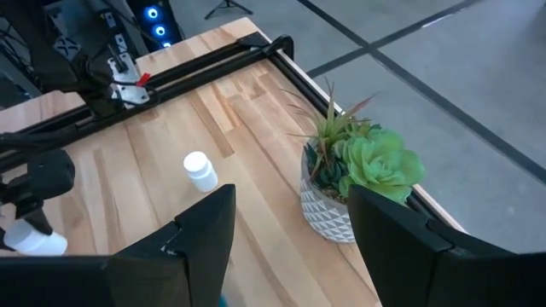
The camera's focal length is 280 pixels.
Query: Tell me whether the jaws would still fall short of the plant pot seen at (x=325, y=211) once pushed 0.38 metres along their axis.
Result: Nope.
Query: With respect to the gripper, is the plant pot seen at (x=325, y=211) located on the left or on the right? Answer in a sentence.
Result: For alignment with the plant pot seen at (x=325, y=211), the direction of travel is right.
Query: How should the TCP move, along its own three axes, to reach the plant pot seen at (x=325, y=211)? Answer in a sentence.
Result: The hand-frame displacement from the fingertips to the plant pot seen at (x=325, y=211) is 0.054 metres right, 0.130 metres down and 0.195 metres forward.
